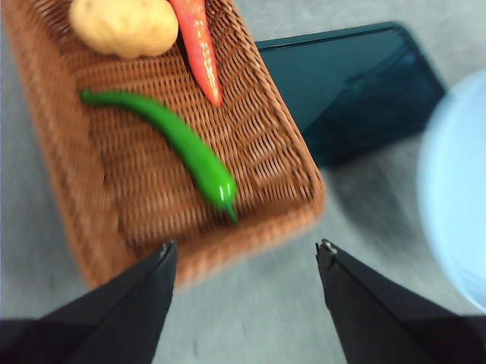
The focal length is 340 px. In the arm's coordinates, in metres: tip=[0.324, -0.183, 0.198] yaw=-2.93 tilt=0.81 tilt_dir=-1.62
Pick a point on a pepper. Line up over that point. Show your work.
Pepper: at (182, 144)
Where the gripper would land: (193, 298)
Offset right in the picture ≈ -0.022 m
Offset up in the picture ≈ 0.122 m
Picture right, in the arm's axes = (cos(yaw), sin(yaw)) = (cos(-2.93), sin(-2.93)) = (-0.978, -0.210)
Picture up, in the arm's axes = (-sin(yaw), cos(yaw)) = (0.210, -0.978)
Move = offset right × picture right + offset up × picture up = -0.022 × (-0.978, -0.210) + 0.122 × (0.210, -0.978) = (0.047, -0.115) m
Target = tip + move = (0.324, -0.183) + (0.047, -0.115) = (0.371, -0.298) m
Length of the move = √(0.047² + (-0.115)²) = 0.124 m
Lined up before moving (within 0.02 m)? 0.124 ≥ 0.02, so no
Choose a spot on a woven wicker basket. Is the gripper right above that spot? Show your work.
Woven wicker basket: at (266, 144)
Where the gripper would land: (193, 298)
Offset right in the picture ≈ 0.054 m
Offset up in the picture ≈ 0.133 m
Picture right, in the arm's axes = (cos(yaw), sin(yaw)) = (cos(-2.93), sin(-2.93)) = (-0.978, -0.210)
Picture up, in the arm's axes = (-sin(yaw), cos(yaw)) = (0.210, -0.978)
Move = offset right × picture right + offset up × picture up = 0.054 × (-0.978, -0.210) + 0.133 × (0.210, -0.978) = (-0.025, -0.141) m
Target = tip + move = (0.324, -0.183) + (-0.025, -0.141) = (0.299, -0.324) m
Length of the move = √((-0.025)² + (-0.141)²) = 0.143 m
Lined up (within 0.02 m)? 0.143 ≥ 0.02, so no
